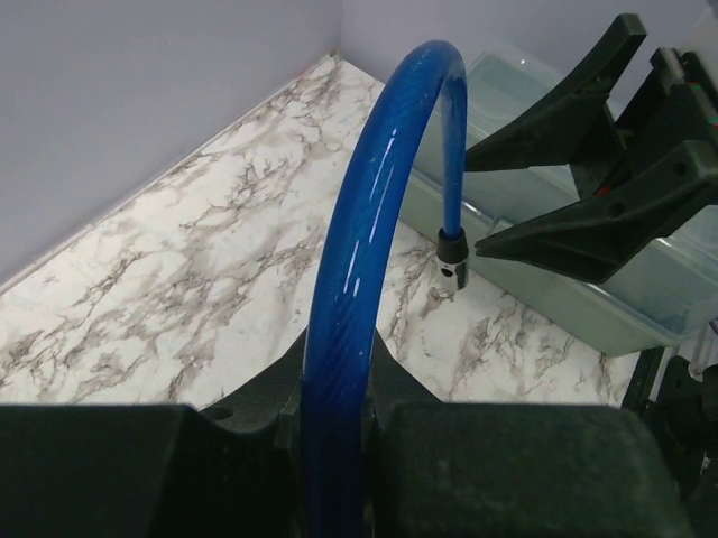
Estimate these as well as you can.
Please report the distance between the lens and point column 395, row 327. about 58.7 cm
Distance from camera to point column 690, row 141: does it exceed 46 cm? no
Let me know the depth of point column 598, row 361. about 61.2 cm
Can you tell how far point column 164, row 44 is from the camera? about 53.0 cm
